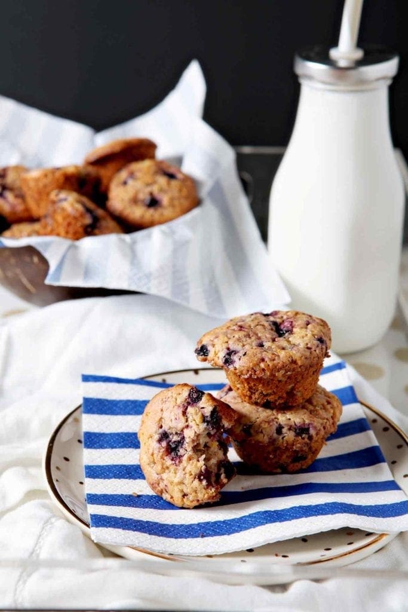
The blueberry muffin at (269, 355) has a width of seven centimetres.
The estimated width of the muffin in basket at (150, 193) is six centimetres.
A ruler laid along the metal bottle lid would read about six centimetres.
The vector from the blueberry muffin at (269, 355) to the muffin in basket at (150, 193) has a length of twenty-seven centimetres.
